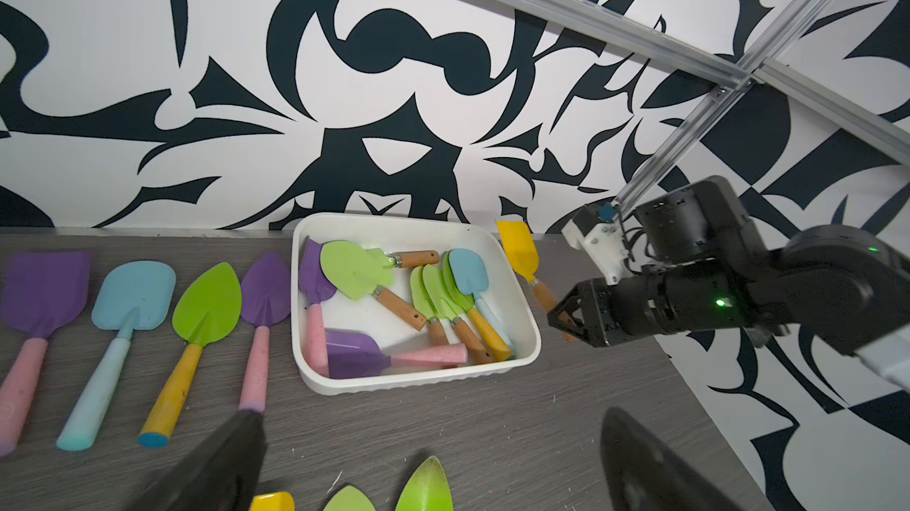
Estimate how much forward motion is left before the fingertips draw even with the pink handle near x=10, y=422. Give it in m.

Estimated 0.139 m.

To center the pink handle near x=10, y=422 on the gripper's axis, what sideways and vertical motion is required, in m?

Move the gripper 0.359 m to the left and 0.184 m down.

